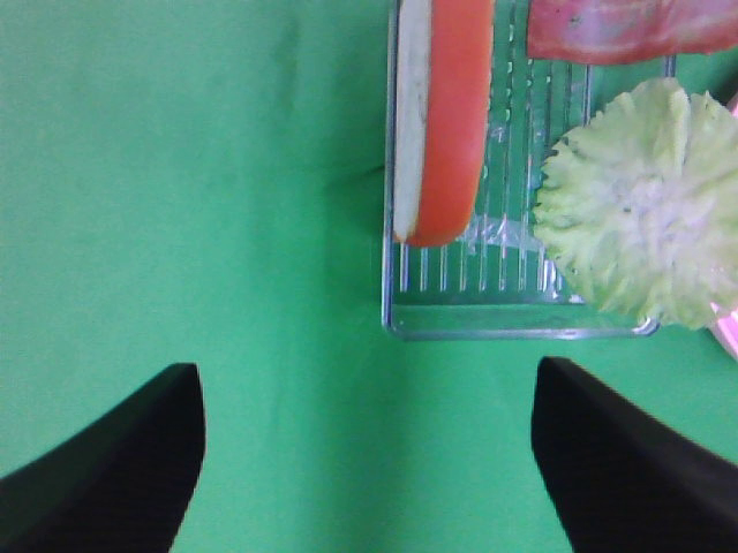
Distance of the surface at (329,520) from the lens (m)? around 0.313m
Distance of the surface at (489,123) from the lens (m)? around 0.307m
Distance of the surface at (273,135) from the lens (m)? around 0.295m
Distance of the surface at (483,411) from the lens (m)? around 0.319m
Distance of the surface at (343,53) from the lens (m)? around 0.296m
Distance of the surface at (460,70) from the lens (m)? around 0.171m
